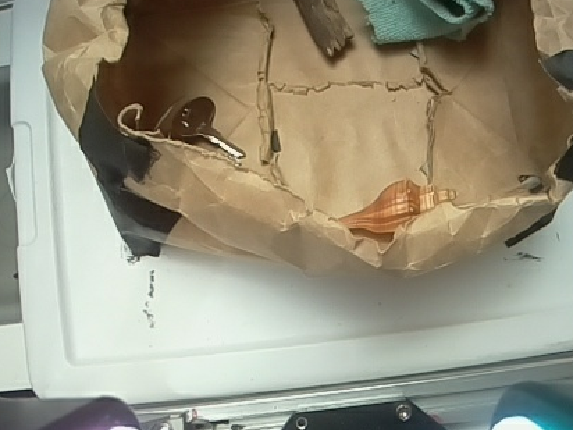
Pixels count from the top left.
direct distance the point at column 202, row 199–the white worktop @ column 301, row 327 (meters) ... 0.133
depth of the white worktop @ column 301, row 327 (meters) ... 0.282
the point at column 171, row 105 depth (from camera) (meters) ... 0.312
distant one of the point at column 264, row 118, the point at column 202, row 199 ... point at column 264, row 118
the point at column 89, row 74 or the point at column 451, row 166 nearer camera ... point at column 89, row 74
